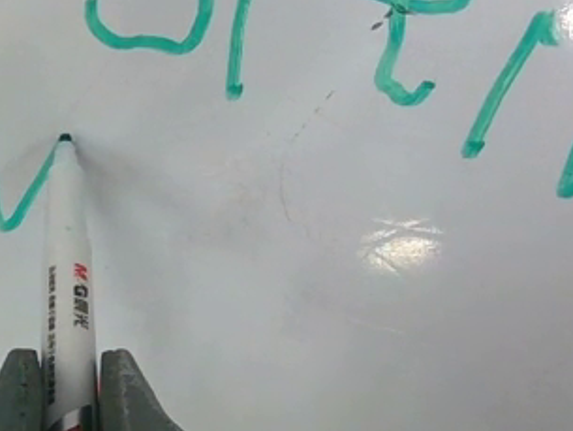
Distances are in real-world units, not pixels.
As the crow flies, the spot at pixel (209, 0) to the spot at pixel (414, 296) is 8.0 centimeters.
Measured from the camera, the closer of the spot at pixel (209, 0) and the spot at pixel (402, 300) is the spot at pixel (209, 0).
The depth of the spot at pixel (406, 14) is 16.6 centimeters.
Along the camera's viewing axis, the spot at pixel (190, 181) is 18.5 centimeters out.
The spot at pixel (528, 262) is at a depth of 18.8 centimeters.
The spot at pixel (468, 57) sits 16.9 centimeters from the camera.
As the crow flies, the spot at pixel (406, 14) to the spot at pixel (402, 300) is 6.4 centimeters.
